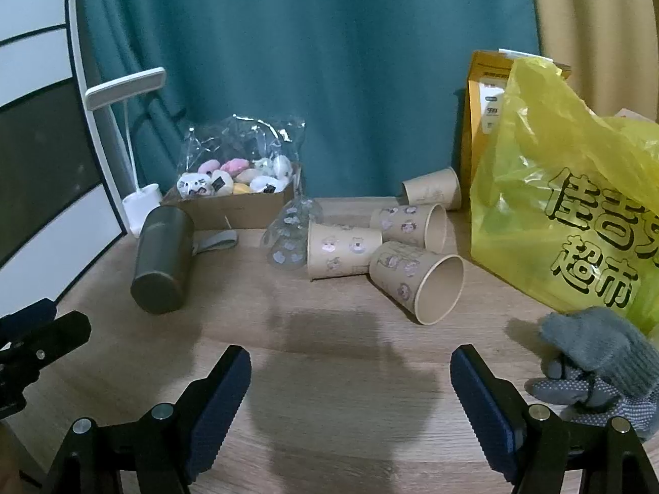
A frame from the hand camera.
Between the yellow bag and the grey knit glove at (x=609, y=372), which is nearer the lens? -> the grey knit glove
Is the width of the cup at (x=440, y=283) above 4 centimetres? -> yes
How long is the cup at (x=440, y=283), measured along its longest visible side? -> 10.1 centimetres
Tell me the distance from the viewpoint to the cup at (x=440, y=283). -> 32.3 centimetres
